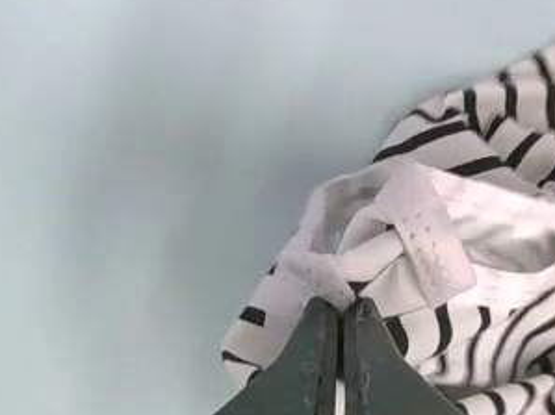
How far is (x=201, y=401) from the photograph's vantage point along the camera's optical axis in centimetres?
29.0

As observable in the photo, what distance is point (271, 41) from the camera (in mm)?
316

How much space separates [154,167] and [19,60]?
0.07m

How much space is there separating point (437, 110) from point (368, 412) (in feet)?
0.80

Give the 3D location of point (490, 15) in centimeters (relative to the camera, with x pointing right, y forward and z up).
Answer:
(10.0, 33.3, 9.0)

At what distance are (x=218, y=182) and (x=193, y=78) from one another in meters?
0.04

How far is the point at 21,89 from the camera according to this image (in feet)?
0.98

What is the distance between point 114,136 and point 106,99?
15 mm

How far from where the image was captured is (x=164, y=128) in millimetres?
305

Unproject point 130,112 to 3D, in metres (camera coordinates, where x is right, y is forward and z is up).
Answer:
(-0.059, 0.303, 0.039)

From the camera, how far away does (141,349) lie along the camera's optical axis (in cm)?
28.9

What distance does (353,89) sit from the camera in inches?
12.54

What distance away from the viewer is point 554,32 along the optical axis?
337 mm

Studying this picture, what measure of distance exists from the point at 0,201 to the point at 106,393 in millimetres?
85

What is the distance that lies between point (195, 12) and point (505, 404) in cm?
20.6

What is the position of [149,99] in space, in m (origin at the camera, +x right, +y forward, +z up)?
(-0.052, 0.305, 0.044)

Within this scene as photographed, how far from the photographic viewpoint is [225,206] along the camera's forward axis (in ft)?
1.00

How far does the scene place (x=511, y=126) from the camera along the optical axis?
1.021ft
